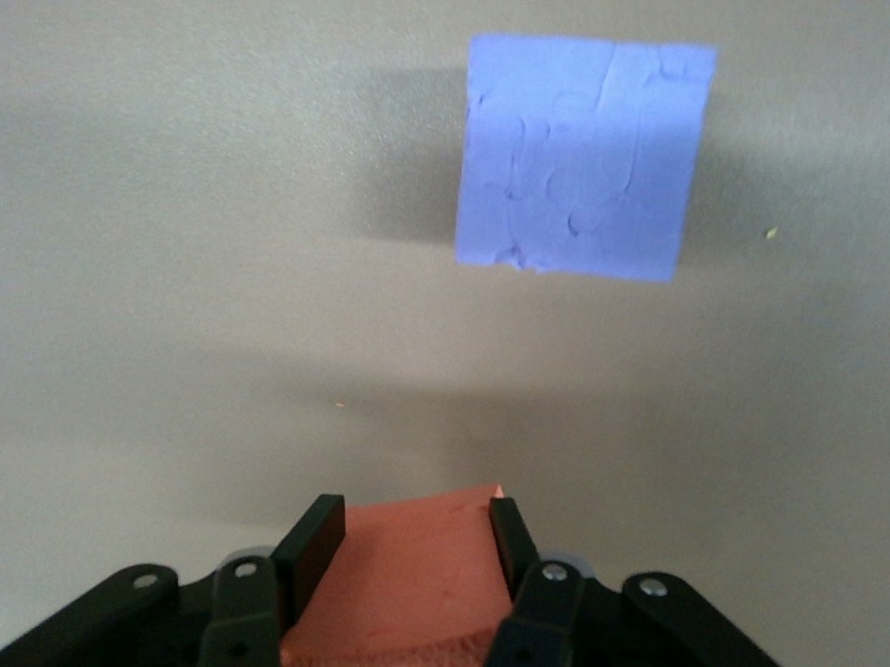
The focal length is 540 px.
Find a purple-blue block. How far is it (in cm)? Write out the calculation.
Location: (586, 125)
Edge pixels: (577, 272), (594, 40)
Span in pixels = √((594 - 577)² + (272 - 40)²) = 233 px
Actual span ≈ 5.8 cm
Depth = focal length × actual span / span in pixels = 540 × 5.8 / 233 = 13.4 cm
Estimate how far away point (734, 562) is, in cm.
24.6
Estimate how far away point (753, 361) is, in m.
0.215
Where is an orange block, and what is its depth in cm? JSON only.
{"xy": [412, 591], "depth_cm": 13.1}
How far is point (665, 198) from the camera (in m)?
0.143
